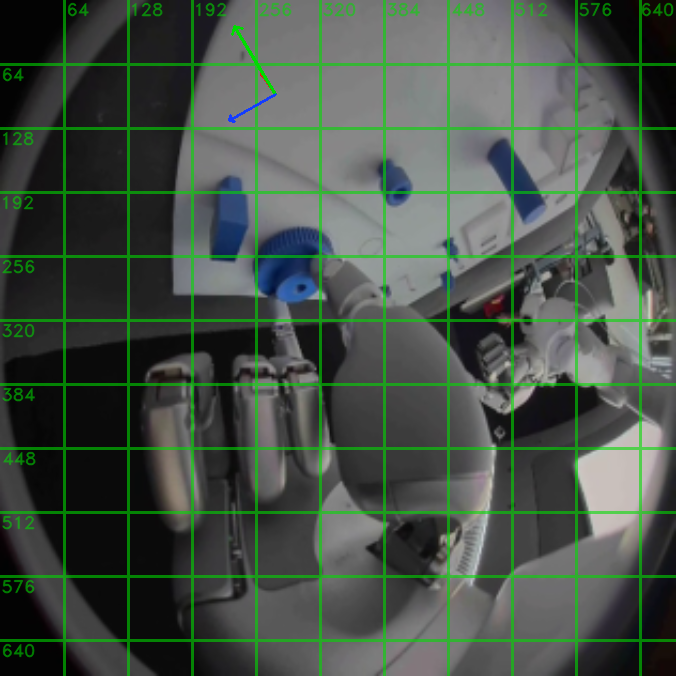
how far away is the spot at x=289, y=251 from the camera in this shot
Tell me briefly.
0.113 meters.
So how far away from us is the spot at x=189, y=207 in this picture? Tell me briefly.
0.068 meters, roughly.
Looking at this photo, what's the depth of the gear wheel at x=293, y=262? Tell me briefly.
Estimated at 0.124 meters.
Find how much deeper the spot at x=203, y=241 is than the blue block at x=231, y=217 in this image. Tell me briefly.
About 0.028 meters further away.
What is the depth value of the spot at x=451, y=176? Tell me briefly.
About 0.080 meters from the camera.
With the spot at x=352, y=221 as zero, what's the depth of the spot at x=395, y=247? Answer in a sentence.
The spot at x=395, y=247 is farther by 0.043 meters.
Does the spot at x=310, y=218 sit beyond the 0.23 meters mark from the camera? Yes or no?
no
